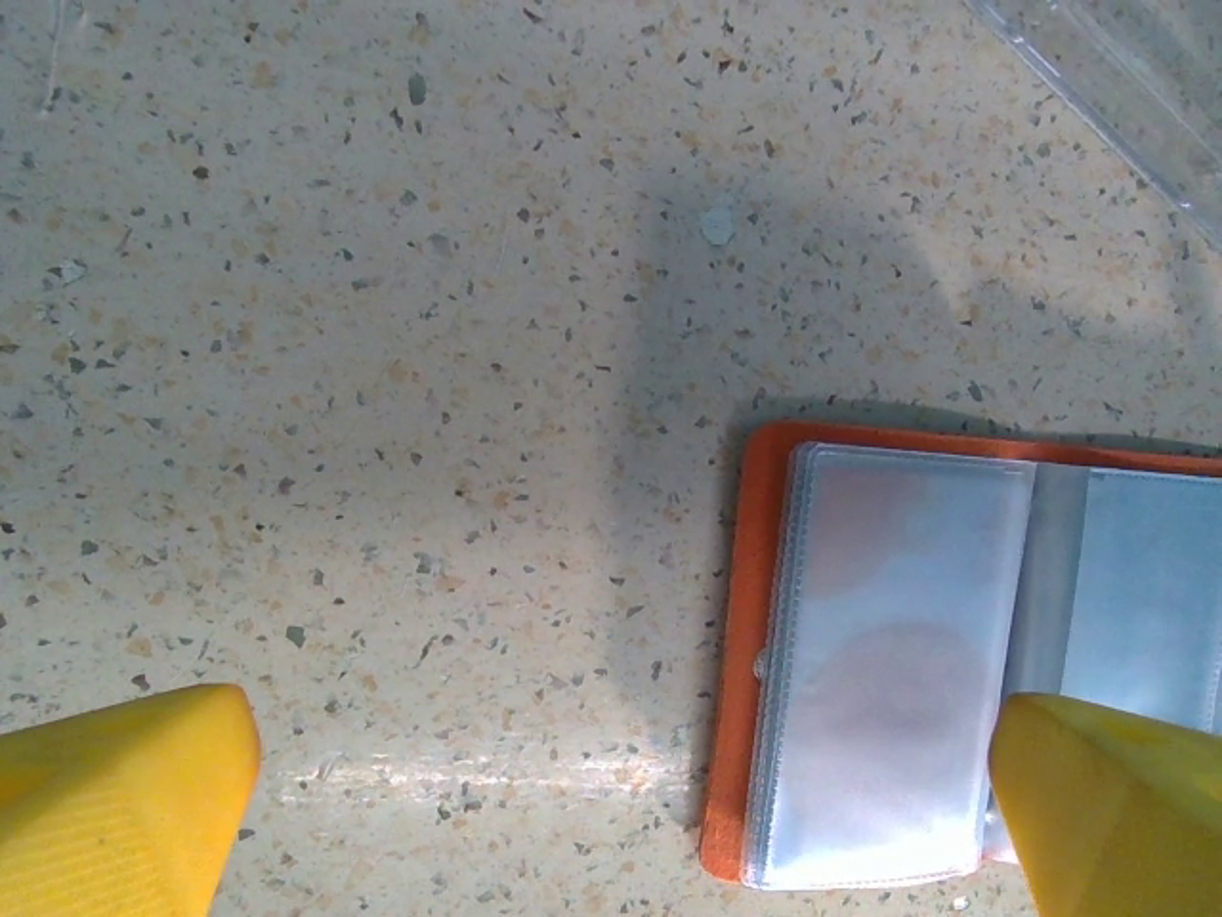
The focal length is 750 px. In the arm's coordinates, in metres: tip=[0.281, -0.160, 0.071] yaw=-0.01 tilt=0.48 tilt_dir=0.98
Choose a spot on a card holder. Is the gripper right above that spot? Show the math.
Card holder: at (902, 543)
Going straight down, the gripper lands at: (540, 604)
Error right in the picture ≈ 0.077 m
Error up in the picture ≈ 0.011 m
Picture right, in the arm's axes = (cos(yaw), sin(yaw)) = (cos(-0.01), sin(-0.01)) = (1.000, -0.010)
Picture up, in the arm's axes = (-sin(yaw), cos(yaw)) = (0.010, 1.000)
Move = error right * picture right + error up * picture up = 0.077 * (1.000, -0.010) + 0.011 * (0.010, 1.000) = (0.077, 0.010) m
New position = tip + move = (0.281, -0.160) + (0.077, 0.010) = (0.358, -0.150) m
Length of the move = sqrt(0.077^2 + 0.010^2) = 0.078 m
Lined up (within 0.02 m)? 0.078 >= 0.02, so no
